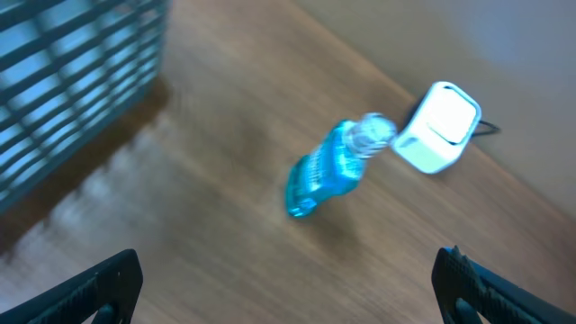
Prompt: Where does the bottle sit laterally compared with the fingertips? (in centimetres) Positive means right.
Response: 3.8

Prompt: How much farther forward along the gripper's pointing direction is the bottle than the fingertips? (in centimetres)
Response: 18.0

